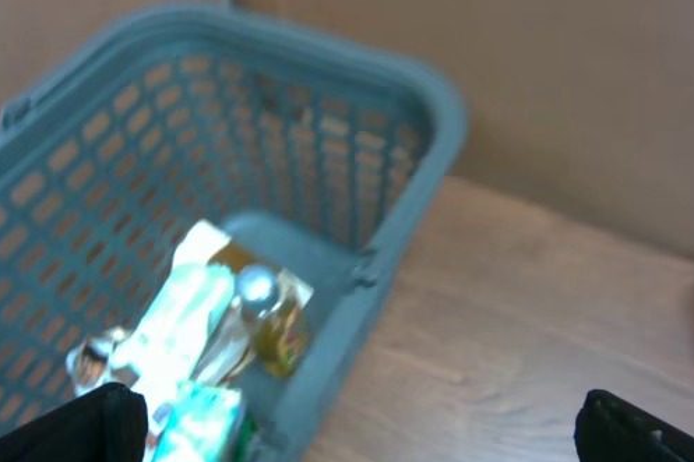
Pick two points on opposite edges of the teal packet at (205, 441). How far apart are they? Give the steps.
Real span ≈ 5.2 cm
Opposite edges: (166, 426), (232, 452)
Span in the image = √((232 − 166)² + (452 − 426)²) = 71 px
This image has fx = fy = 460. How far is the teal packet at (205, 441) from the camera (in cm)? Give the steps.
Distance = focal length × real span / span in the image = 460 × 5.2 / 71 = 33.7 cm
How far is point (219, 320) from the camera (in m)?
0.444
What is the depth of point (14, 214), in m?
0.328
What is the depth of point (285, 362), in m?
0.429
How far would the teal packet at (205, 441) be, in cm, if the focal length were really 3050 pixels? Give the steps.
Distance = focal length × real span / span in the image = 3050 × 5.2 / 71 = 223.4 cm
